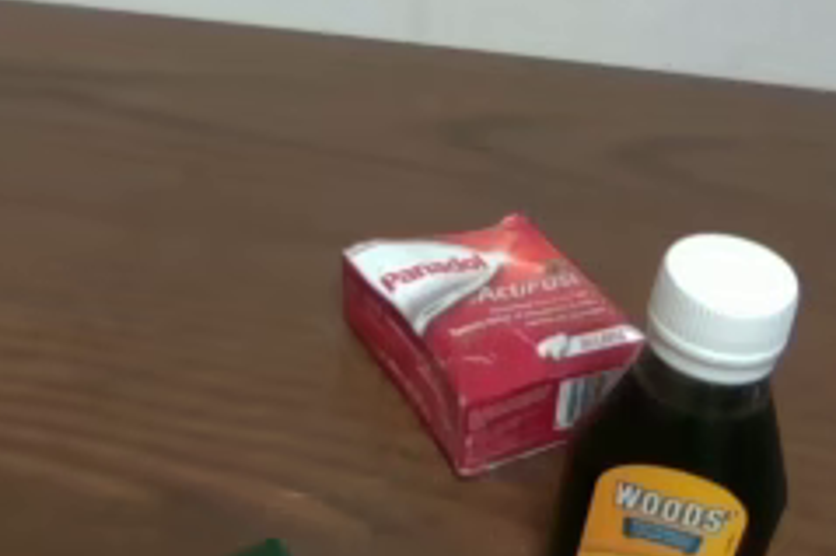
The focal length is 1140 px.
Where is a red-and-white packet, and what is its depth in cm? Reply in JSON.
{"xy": [498, 337], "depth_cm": 34.3}
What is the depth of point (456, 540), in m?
0.320
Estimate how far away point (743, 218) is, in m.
0.485
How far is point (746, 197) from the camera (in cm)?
50.0
